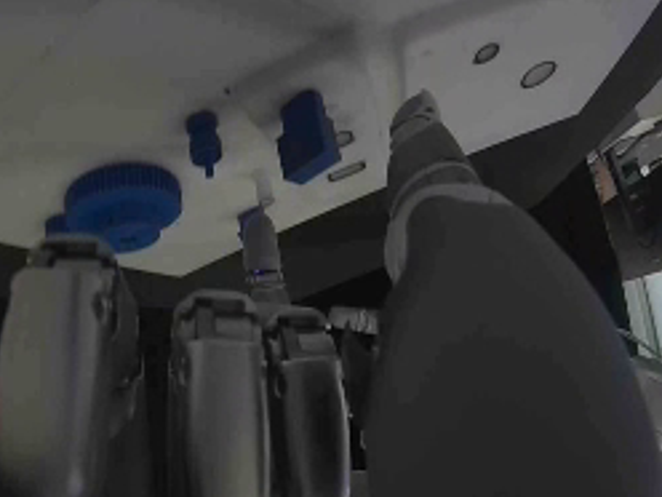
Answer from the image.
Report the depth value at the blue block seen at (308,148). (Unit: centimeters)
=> 13.3cm from the camera.
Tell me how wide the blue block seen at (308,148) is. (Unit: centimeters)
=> 2.2cm
